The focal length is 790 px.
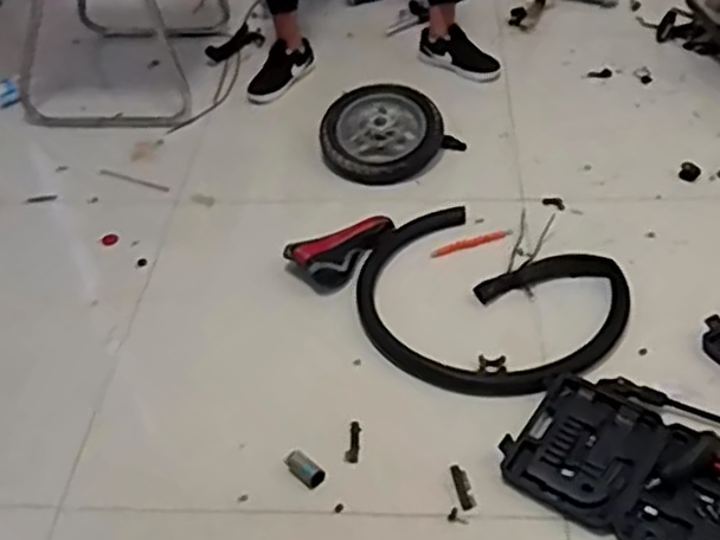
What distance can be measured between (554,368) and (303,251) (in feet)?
1.794

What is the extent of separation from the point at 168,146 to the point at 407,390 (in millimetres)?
997

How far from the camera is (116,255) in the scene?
1744 mm

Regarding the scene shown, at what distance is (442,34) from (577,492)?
1.406 m

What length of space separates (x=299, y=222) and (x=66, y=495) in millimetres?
736

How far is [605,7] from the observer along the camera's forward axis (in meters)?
2.457

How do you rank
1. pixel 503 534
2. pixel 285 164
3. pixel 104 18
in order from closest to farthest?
pixel 503 534 → pixel 285 164 → pixel 104 18

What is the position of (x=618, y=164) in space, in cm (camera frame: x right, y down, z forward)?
(61.7, -25.3, 187.5)

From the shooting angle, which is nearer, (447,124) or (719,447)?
(719,447)

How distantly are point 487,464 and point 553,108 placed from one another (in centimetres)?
112.1

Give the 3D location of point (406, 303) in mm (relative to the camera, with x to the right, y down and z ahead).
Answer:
(93, 67, 1564)

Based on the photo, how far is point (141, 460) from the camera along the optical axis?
134.2 cm

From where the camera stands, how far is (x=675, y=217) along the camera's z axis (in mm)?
1722

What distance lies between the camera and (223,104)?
215.3 centimetres

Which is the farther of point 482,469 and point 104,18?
point 104,18

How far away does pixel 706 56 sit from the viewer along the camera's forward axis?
7.240 feet

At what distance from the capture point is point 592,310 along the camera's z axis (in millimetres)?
1510

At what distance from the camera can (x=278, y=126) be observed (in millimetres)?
2074

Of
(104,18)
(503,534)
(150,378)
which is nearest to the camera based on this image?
(503,534)

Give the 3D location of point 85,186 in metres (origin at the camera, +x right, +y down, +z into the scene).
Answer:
(-0.668, -0.203, 1.936)

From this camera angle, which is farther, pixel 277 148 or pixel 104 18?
pixel 104 18

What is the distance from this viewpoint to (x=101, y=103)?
2.156 m

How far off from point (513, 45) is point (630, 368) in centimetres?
125.4
